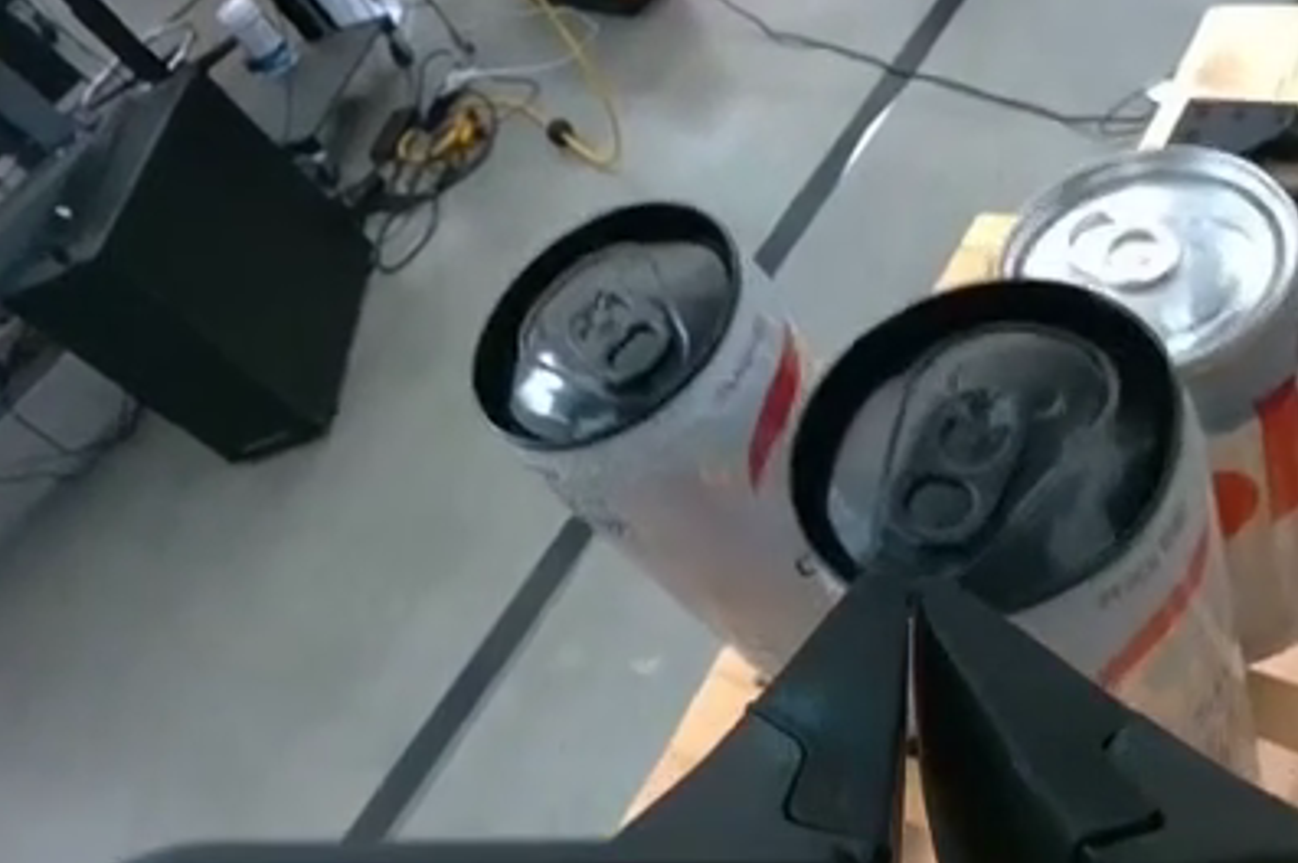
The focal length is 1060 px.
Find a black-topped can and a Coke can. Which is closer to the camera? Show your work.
Black-topped can: pixel (639, 357), depth ≈ 18.0 cm
Coke can: pixel (1002, 462), depth ≈ 13.9 cm
Comparison: 13.9 < 18.0
Closer to the camera: Coke can
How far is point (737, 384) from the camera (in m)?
0.18
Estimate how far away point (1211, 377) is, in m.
0.18
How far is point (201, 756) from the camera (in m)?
1.82
